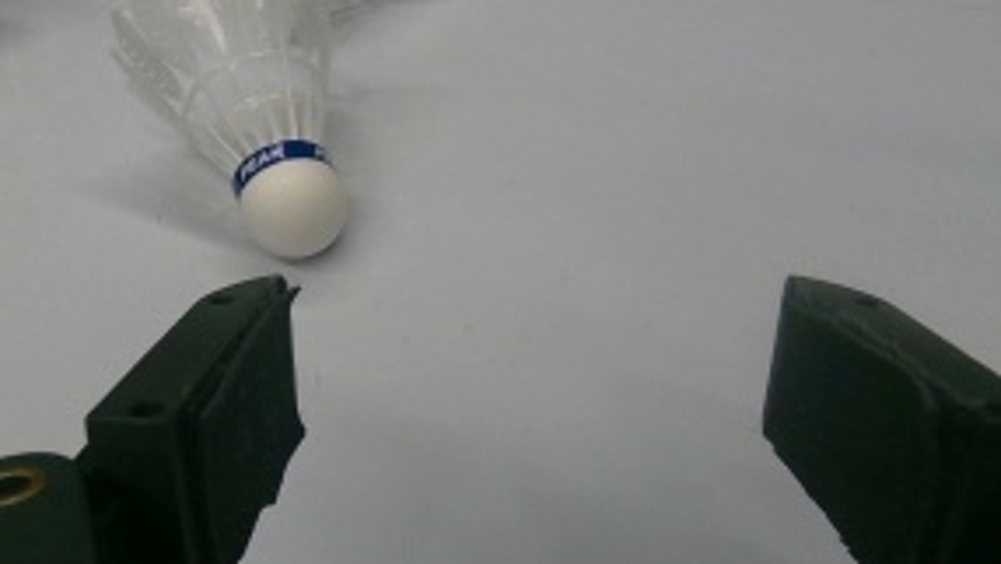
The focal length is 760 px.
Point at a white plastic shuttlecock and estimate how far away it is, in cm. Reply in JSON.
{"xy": [222, 19], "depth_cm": 19.0}
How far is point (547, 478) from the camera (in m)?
0.15
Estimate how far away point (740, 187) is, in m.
0.20
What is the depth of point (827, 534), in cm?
13.2
